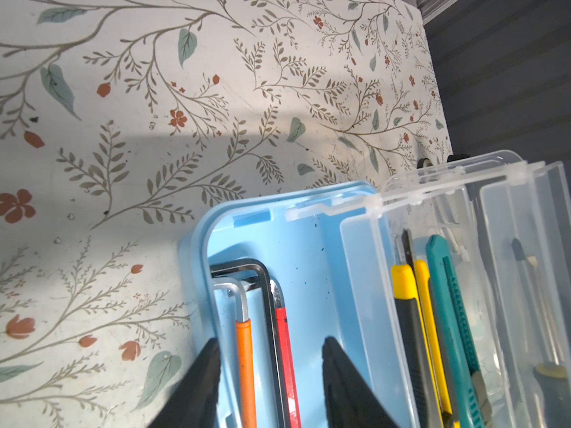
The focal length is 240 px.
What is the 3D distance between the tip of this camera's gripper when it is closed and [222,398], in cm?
3.8

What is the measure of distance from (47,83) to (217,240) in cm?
13.9

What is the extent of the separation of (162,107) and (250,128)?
0.074m

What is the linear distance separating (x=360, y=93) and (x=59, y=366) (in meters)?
0.380

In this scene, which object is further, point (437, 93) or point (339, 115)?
point (437, 93)

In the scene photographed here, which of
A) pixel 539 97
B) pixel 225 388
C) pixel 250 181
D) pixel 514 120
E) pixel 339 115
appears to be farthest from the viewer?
pixel 514 120

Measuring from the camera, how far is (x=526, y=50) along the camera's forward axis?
17.28 inches

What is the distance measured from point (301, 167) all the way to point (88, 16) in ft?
0.637

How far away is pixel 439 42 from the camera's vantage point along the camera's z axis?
0.529 m

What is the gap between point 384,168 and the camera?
340mm

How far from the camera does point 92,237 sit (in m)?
0.141

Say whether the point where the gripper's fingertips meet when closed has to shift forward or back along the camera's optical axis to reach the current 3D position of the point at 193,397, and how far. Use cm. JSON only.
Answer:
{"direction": "back", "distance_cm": 3.0}

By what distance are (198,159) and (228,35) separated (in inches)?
4.58

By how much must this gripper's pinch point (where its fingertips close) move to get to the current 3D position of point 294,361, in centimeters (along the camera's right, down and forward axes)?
(1.4, 7.3, 12.2)

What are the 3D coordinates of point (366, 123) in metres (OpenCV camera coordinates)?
(0.107, -0.113, 0.327)

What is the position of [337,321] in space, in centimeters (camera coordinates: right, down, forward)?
(5.3, 10.3, 25.1)

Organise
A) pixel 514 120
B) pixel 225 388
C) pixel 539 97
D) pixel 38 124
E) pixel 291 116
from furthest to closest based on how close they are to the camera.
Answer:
pixel 514 120 > pixel 539 97 > pixel 291 116 > pixel 38 124 > pixel 225 388

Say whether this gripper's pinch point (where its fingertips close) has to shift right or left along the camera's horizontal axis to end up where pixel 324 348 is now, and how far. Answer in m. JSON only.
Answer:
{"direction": "right", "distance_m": 0.021}

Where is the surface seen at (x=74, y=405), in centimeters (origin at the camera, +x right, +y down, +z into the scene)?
(-11.9, 10.1, 12.7)

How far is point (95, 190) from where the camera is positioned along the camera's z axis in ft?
0.473

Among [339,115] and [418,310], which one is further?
[339,115]

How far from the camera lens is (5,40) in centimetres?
12.7

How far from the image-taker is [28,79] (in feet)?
0.430

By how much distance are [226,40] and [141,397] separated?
0.267m

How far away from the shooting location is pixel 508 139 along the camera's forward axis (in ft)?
1.572

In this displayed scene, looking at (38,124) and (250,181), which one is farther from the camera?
(250,181)

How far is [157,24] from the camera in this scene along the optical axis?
0.179 m
